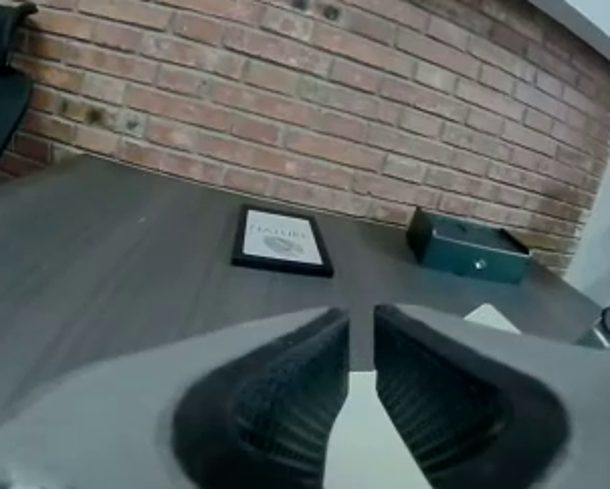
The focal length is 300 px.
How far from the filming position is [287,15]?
0.521 metres

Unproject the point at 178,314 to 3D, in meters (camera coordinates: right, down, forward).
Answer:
(-0.136, 0.078, 0.337)

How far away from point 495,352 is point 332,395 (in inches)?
2.44

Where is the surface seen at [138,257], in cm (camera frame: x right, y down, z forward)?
(-21.8, 2.4, 39.8)

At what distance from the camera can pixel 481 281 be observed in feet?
1.858

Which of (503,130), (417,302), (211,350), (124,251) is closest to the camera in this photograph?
(211,350)

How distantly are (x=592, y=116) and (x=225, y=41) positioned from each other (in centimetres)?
110.5

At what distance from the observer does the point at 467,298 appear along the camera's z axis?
500 mm

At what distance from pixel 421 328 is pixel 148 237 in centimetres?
44.0

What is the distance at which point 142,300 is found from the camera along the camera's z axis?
338mm

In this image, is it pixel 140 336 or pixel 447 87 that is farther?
pixel 447 87

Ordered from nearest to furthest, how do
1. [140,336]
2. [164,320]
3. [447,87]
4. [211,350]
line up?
[211,350] < [140,336] < [164,320] < [447,87]

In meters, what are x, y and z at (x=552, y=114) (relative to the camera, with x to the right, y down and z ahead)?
(0.711, -0.345, 0.640)

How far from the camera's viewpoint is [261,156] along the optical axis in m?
0.661

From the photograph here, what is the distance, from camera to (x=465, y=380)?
0.070 m

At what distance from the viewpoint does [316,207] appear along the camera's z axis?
0.724m

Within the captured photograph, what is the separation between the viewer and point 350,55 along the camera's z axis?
565mm

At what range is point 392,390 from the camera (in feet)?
0.363

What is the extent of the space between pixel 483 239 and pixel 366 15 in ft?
1.849

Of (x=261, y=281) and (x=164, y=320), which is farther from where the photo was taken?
(x=261, y=281)

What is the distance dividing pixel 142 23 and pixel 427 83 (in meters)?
0.657

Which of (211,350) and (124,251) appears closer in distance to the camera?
(211,350)

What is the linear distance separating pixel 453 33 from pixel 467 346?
0.755 meters
